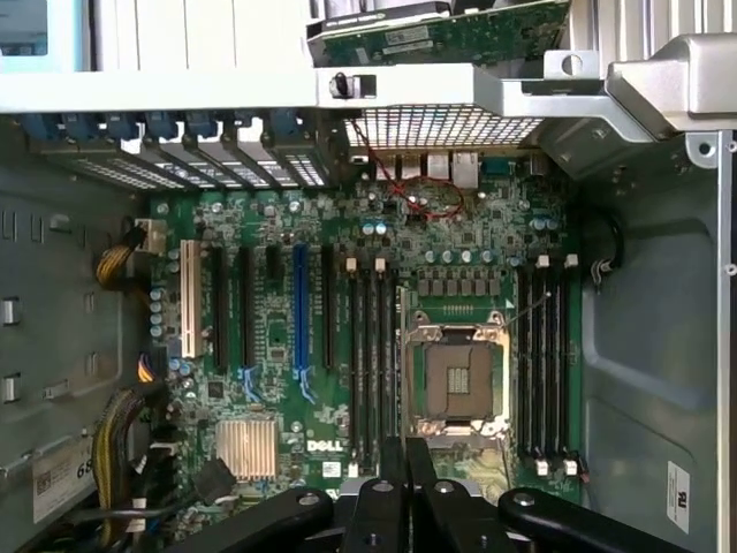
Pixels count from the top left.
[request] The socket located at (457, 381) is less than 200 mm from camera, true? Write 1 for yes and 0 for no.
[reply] 0
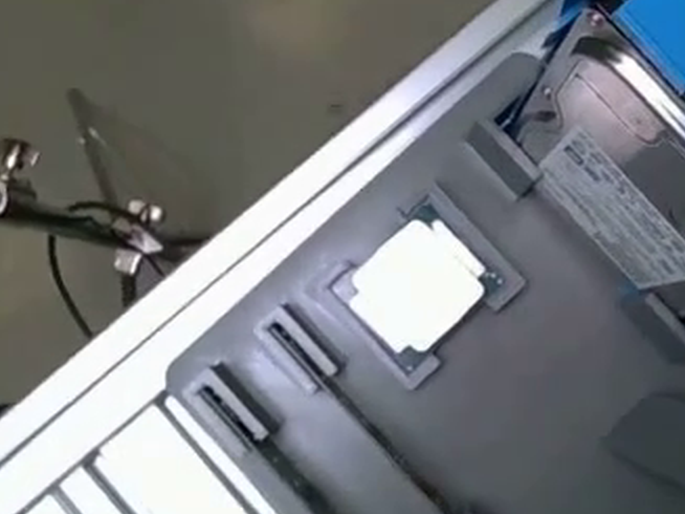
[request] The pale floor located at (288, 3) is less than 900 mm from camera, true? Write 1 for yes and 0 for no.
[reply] 0
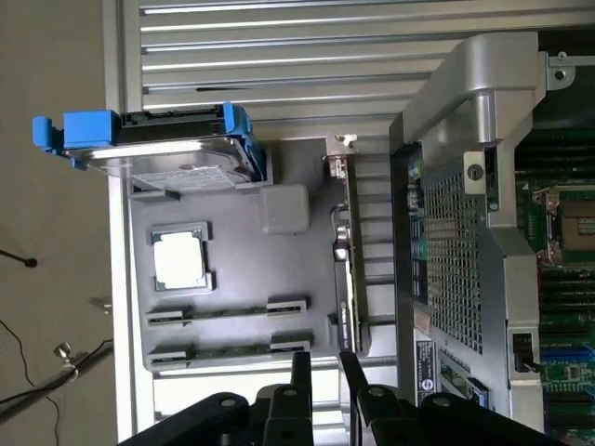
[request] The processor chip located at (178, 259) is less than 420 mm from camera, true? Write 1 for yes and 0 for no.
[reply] 1
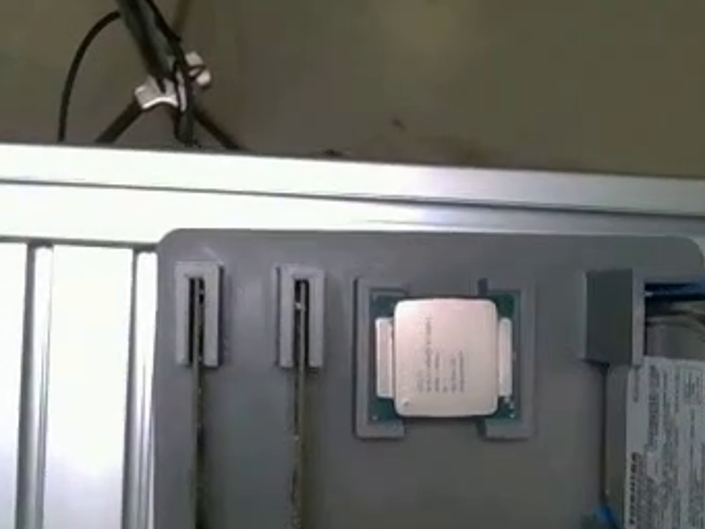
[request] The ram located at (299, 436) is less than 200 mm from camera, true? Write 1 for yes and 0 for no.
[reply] 0
